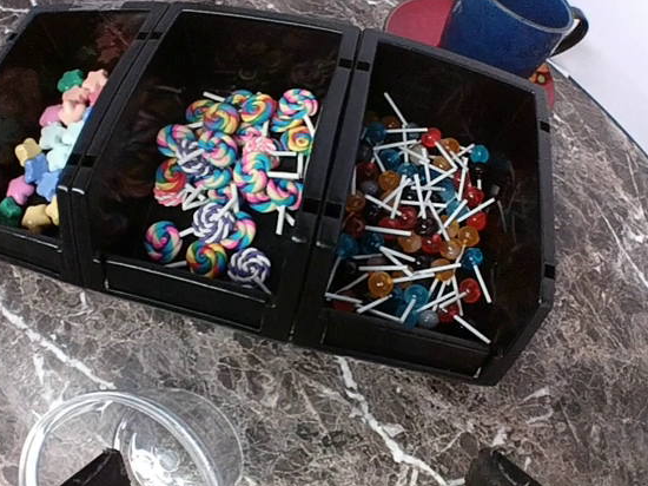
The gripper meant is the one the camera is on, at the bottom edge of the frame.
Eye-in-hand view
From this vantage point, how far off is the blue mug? around 21.2 centimeters
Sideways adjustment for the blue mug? right 14.1 centimeters
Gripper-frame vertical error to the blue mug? up 14.3 centimeters
